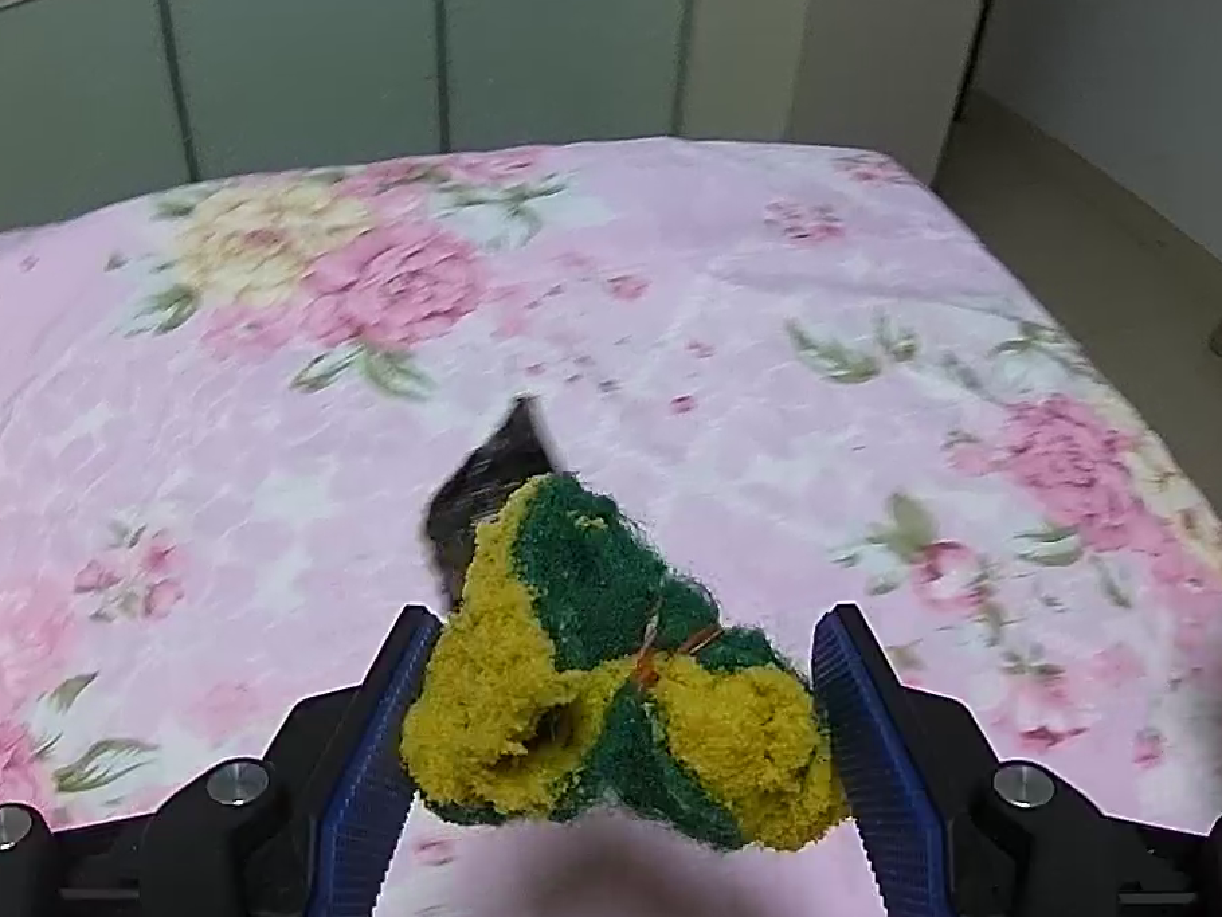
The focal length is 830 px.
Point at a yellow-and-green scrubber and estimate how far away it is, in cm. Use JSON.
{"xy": [583, 680], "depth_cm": 9.6}
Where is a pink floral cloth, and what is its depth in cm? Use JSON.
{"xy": [90, 492], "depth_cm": 25.6}
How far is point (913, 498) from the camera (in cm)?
28.5
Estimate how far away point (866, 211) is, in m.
0.432
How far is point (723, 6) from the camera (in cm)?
107.0
